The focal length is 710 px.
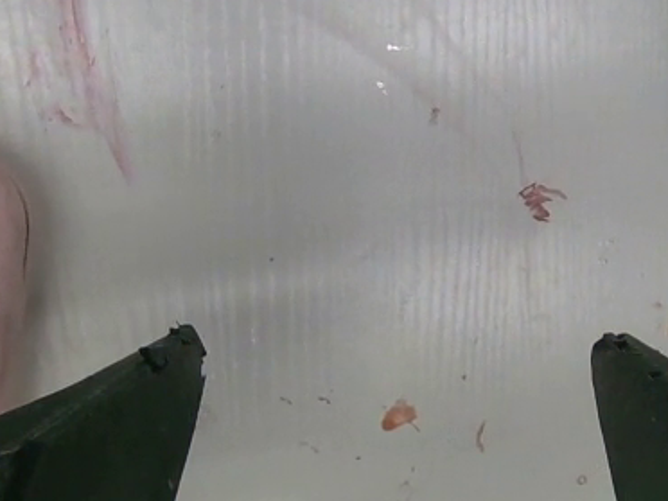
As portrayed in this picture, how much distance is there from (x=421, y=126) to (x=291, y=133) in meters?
0.043

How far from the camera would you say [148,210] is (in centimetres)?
22.3

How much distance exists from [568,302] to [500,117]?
75 millimetres

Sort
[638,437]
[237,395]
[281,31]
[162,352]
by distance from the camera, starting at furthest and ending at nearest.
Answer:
[237,395], [281,31], [162,352], [638,437]

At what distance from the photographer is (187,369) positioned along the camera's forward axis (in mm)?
146

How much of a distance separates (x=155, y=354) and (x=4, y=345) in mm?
82

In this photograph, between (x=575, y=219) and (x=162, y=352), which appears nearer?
(x=162, y=352)

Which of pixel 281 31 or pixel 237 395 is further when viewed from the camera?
pixel 237 395

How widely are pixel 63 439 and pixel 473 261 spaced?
0.563ft

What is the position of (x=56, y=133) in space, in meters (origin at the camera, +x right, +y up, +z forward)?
(-0.079, 0.034, 0.215)

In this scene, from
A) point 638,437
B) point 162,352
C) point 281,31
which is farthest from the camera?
point 281,31

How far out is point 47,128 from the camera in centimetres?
21.4

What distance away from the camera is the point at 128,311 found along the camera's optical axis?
0.228 meters

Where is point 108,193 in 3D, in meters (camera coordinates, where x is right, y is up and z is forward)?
(-0.066, 0.017, 0.220)

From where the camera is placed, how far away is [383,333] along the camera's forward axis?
0.245 m

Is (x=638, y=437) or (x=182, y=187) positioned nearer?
(x=638, y=437)

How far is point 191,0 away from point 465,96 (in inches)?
3.56

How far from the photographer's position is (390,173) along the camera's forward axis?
0.234 metres

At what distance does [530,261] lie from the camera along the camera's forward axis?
25.0 cm

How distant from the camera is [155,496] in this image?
128 millimetres

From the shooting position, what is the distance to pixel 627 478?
4.77 inches

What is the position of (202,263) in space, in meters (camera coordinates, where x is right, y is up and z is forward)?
(-0.041, -0.004, 0.229)

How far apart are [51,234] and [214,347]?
0.059 metres
